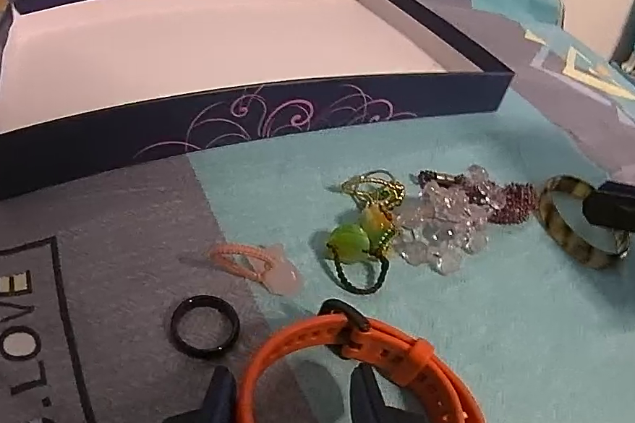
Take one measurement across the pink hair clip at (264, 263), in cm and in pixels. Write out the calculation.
Physical size ≈ 3.2 cm
Edge pixels: (222, 243), (300, 280)
Size in pixels = √((300 − 222)² + (280 − 243)²) = 86 px
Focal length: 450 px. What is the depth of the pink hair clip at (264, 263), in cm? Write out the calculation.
Depth = focal length × physical size / size in pixels = 450 × 3.2 / 86 = 16.7 cm
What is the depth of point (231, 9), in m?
0.29
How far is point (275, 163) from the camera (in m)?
0.19
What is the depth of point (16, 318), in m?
0.13
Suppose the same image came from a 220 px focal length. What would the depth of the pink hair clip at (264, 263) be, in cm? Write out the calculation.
Depth = focal length × physical size / size in pixels = 220 × 3.2 / 86 = 8.2 cm
